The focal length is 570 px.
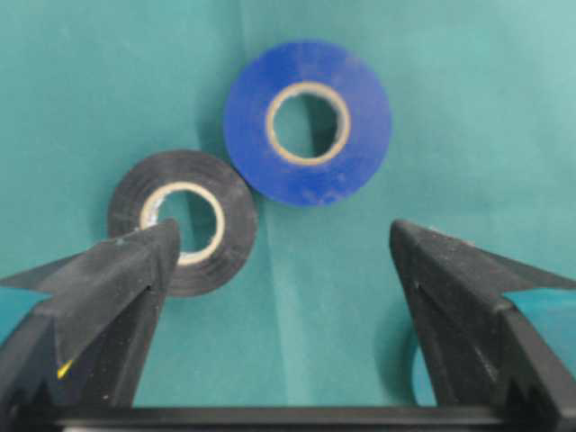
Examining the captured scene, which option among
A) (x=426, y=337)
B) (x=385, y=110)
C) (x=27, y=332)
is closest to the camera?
(x=27, y=332)

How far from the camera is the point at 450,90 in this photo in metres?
0.282

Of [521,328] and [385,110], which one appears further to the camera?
[385,110]

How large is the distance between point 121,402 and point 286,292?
0.164 meters

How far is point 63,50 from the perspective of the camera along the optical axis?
0.902ft

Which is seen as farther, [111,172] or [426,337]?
[111,172]

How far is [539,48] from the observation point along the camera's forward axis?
282 millimetres

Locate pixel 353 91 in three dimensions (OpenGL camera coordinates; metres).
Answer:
(0.034, 0.055, -0.264)

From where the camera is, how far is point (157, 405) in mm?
283

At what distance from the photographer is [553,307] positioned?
0.096m

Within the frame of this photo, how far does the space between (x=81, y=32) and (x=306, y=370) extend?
19.8 cm

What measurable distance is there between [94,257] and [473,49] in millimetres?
226

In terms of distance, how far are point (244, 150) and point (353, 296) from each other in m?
0.090

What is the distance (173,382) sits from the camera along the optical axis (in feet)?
0.928

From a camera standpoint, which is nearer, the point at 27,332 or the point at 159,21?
the point at 27,332

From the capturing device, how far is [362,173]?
265 mm

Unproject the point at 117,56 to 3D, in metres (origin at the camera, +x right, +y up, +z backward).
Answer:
(-0.079, 0.075, -0.276)

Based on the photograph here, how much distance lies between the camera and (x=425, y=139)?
0.282 metres

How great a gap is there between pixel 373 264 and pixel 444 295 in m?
0.160

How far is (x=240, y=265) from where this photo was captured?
0.860 feet

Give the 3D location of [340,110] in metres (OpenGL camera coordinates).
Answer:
(0.028, 0.047, -0.265)

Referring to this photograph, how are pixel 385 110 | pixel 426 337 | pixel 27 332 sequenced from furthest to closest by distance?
pixel 385 110
pixel 426 337
pixel 27 332

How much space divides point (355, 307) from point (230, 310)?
0.062 meters
